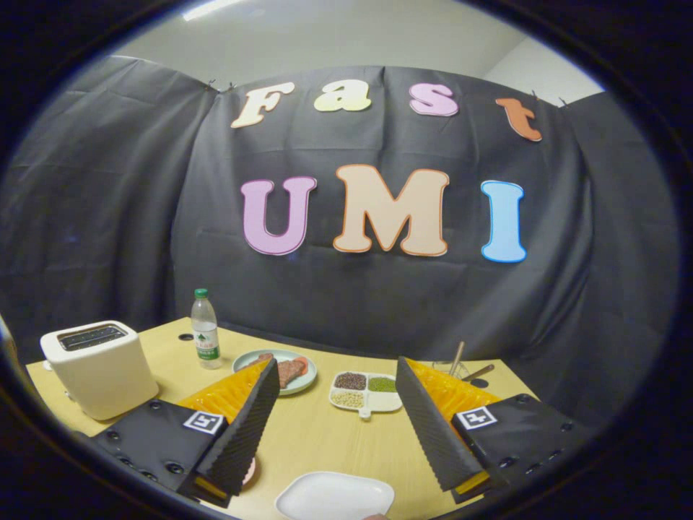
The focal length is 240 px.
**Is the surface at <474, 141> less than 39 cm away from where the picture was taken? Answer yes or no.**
No.

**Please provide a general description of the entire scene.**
A two-jawed gripper reaches over a light wooden table that holds a white toaster, a plastic bottle, dishes of food and an empty white plate. Behind the table hangs a dark curtain decorated with large colourful letters.

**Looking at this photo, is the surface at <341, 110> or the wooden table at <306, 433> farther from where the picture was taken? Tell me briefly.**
Farther: the surface at <341, 110>

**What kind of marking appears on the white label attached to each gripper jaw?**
A black-and-white square fiducial pattern

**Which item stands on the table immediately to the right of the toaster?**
A clear plastic bottle stands immediately to the right of the toaster.

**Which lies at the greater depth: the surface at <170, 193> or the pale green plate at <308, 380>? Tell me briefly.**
It would be the surface at <170, 193>.

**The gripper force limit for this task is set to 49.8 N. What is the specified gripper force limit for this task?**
The specified gripper force limit is 49.8 N.

